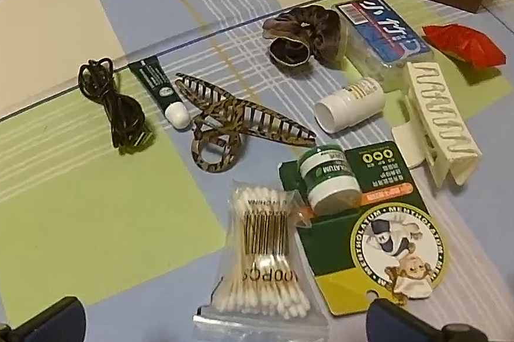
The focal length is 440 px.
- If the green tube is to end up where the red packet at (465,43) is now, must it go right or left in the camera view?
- right
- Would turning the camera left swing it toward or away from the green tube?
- toward
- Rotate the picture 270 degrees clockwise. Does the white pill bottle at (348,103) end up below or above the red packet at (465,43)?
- below
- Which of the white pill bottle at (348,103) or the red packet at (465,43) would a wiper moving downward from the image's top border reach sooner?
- the red packet
